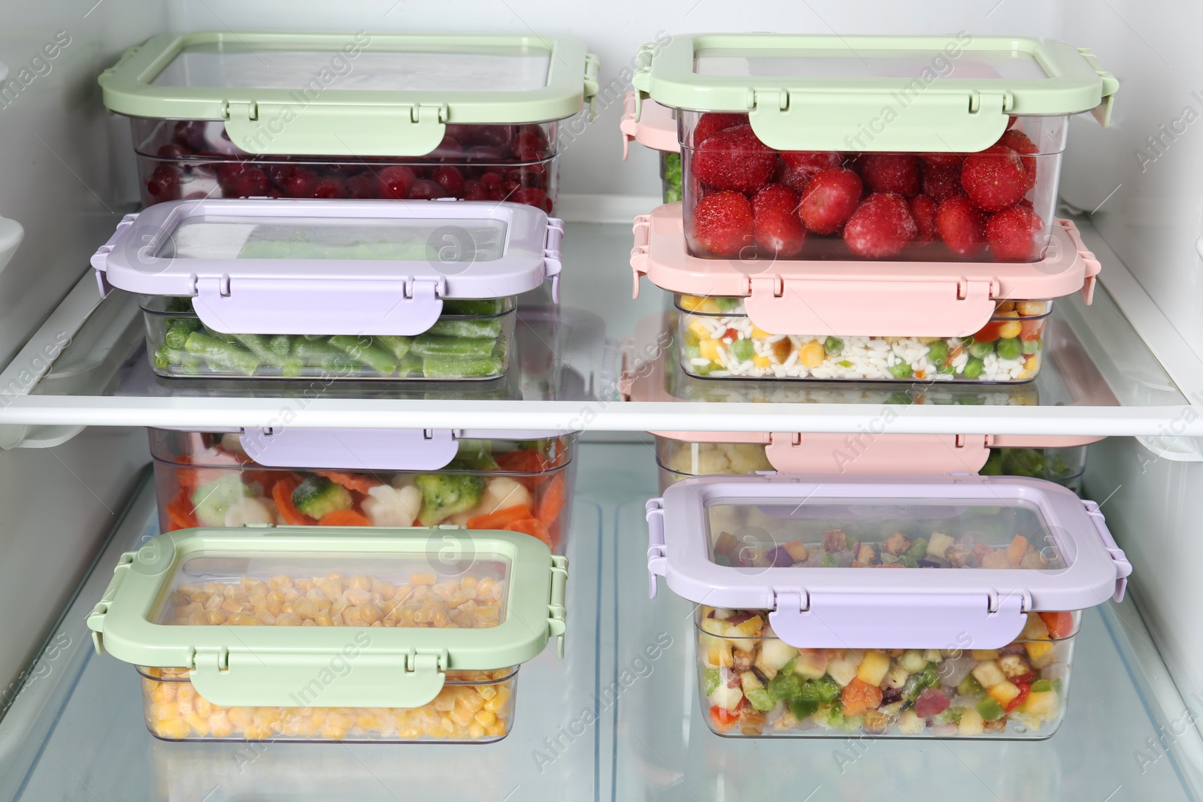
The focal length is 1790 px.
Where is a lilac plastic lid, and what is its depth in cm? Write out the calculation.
Pixel: (882, 589)
Edge pixels: (651, 546), (1131, 567)
Span in pixels = √((1131 - 651)² + (567 - 546)²) = 480 px
Actual span ≈ 20.0 cm
Distance = focal length × actual span / span in pixels = 1790 × 20.0 / 480 = 74.6 cm
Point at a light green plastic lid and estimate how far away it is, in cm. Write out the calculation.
Pixel: (352, 86)
Edge pixels: (102, 86), (597, 86)
Span in pixels = 597 - 102 = 495 px
Actual span ≈ 22.6 cm
Distance = focal length × actual span / span in pixels = 1790 × 22.6 / 495 = 81.7 cm
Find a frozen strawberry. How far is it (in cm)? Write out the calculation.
Pixel: (734, 160)
Edge pixels: (693, 158), (776, 162)
Span in pixels = √((776 - 693)² + (162 - 158)²) = 83 px
Actual span ≈ 3.4 cm
Distance = focal length × actual span / span in pixels = 1790 × 3.4 / 83 = 73.3 cm
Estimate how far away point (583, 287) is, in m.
0.877
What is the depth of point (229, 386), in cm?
75.4
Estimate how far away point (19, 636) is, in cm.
79.6
